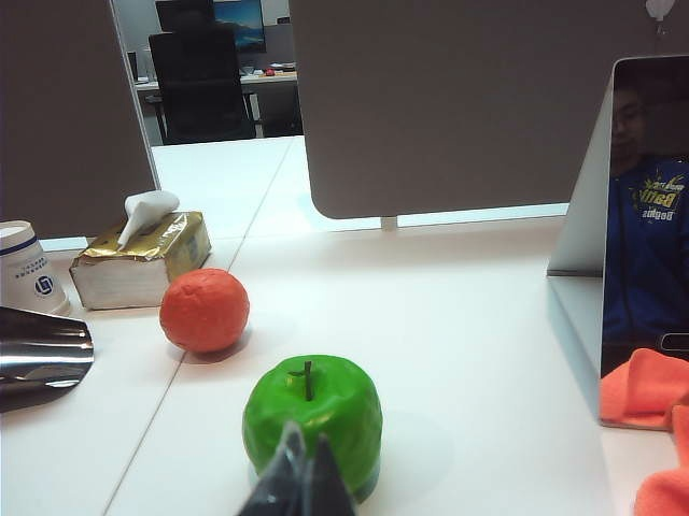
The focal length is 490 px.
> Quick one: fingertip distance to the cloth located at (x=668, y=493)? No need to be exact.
Around 24 centimetres
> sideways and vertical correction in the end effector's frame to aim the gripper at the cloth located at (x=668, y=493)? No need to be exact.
Right: 17 centimetres, then down: 14 centimetres
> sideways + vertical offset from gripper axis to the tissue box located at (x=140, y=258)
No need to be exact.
Left: 21 centimetres, then down: 16 centimetres
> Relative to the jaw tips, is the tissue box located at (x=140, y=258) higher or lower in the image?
Higher
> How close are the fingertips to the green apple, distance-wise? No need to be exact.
Around 16 centimetres
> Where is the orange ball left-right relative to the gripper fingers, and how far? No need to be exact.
Left: 11 centimetres
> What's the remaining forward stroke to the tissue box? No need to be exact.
Around 36 centimetres
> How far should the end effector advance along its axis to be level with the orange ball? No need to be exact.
Around 25 centimetres
